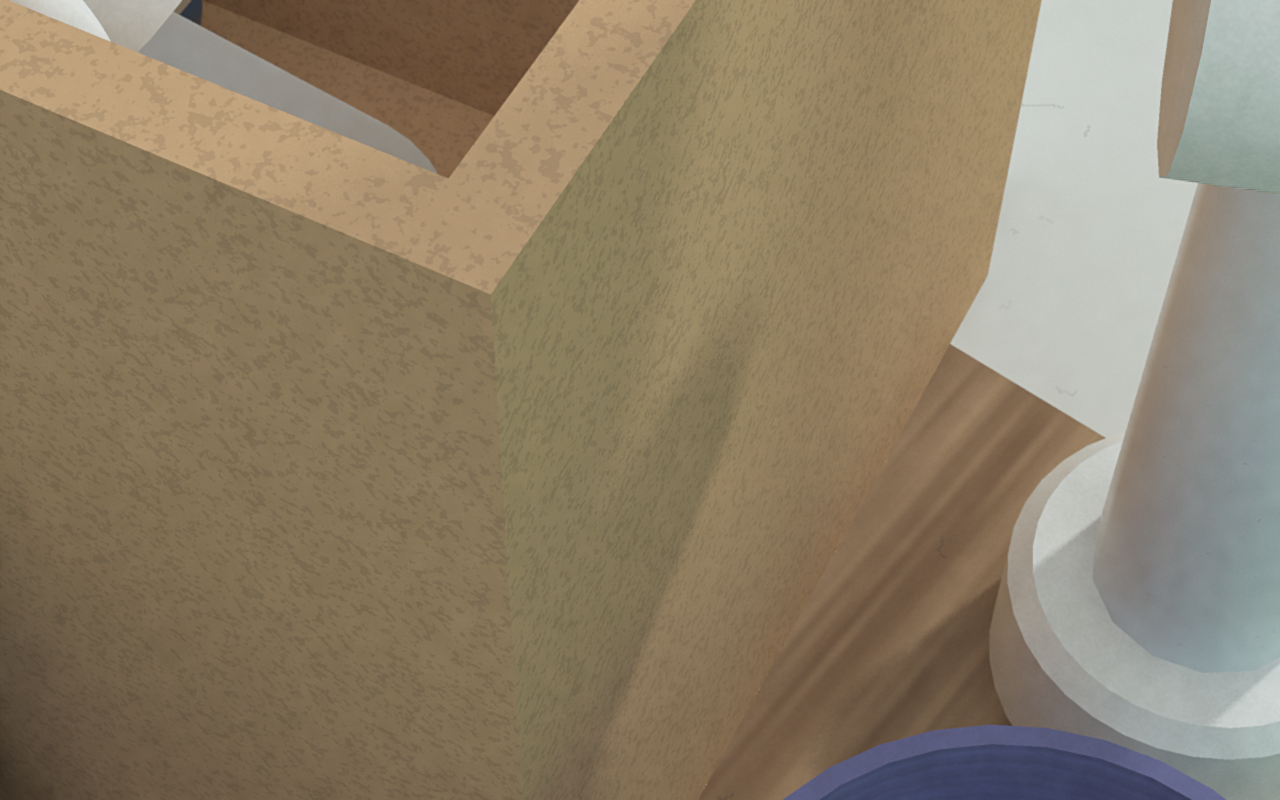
Q: distance between the spot at (1252, 549) and the spot at (1090, 687)?
[A] 9 cm
[B] 5 cm
[C] 40 cm
[D] 19 cm
Answer: B
Depth to the spot at (1232, 529), please.
[A] 41 cm
[B] 21 cm
Answer: A
I need the actual distance from the spot at (1108, 249) to the spot at (705, 580), not the on-screen one.
[A] 18 cm
[B] 5 cm
[C] 3 cm
[D] 10 cm
Answer: A
Let me know the depth of the spot at (705, 580).
[A] 78 cm
[B] 40 cm
Answer: B
